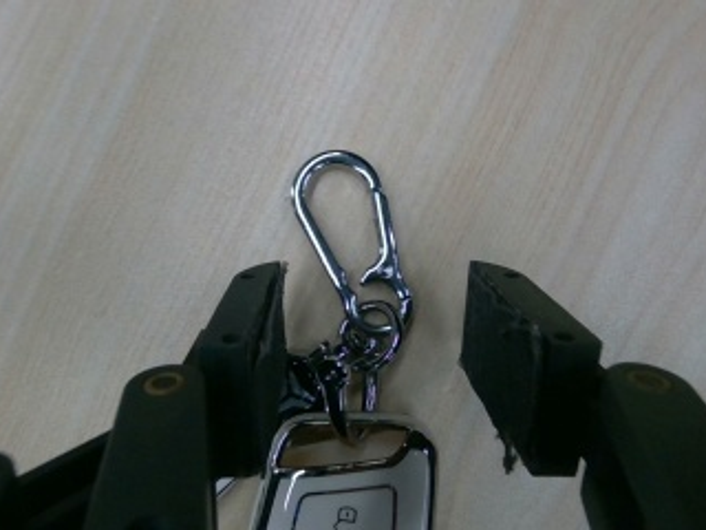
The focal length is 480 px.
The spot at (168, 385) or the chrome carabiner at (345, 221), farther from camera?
chrome carabiner at (345, 221)

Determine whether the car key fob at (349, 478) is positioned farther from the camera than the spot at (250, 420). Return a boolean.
true

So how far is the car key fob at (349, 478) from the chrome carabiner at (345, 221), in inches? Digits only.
2.3

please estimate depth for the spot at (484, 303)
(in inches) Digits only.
3.5

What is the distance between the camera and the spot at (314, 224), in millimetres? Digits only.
116

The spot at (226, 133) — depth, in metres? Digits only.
0.119

